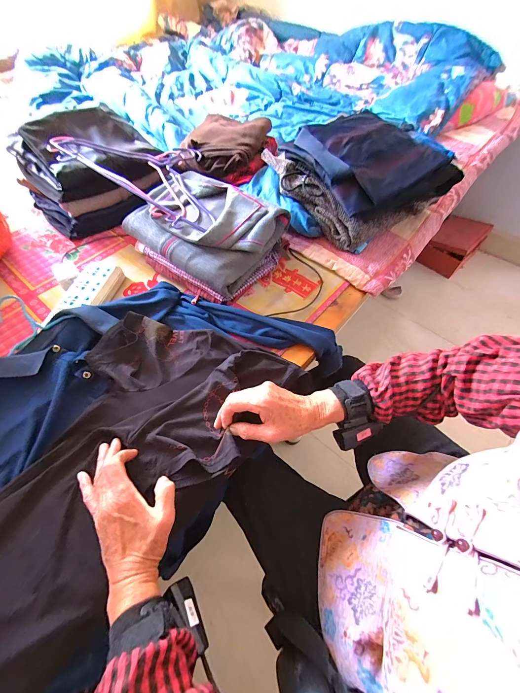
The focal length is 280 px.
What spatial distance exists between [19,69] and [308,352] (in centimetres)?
157.5

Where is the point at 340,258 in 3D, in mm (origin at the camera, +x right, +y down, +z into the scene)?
(174, -190, 604)

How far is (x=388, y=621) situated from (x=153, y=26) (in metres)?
2.30

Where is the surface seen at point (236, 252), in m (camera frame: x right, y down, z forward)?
(-0.043, -0.174, 0.517)

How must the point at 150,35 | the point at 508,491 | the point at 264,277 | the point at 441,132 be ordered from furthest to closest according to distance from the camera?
1. the point at 150,35
2. the point at 441,132
3. the point at 264,277
4. the point at 508,491

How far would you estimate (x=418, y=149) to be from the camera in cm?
59.4

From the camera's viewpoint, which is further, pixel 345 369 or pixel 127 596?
pixel 345 369

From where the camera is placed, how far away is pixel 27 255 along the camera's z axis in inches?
26.19

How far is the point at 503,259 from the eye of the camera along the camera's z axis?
58.96 inches

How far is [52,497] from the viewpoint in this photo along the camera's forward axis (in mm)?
367

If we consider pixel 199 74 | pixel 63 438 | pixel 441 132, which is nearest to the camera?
pixel 63 438

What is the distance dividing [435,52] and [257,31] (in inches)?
30.39

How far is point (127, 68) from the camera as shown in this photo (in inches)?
47.68

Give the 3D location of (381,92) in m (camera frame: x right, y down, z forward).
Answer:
(0.482, -1.008, 1.110)

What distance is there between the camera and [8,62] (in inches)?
47.03

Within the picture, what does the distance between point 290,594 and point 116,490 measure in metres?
0.30

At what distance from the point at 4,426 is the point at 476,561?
0.59 metres

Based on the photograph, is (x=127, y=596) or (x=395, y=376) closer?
(x=127, y=596)

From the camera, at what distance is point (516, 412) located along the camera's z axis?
296mm

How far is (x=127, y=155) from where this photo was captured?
0.64 m

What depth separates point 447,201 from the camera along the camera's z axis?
723 millimetres

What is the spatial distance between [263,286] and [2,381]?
1.578 ft

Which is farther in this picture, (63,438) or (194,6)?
(194,6)
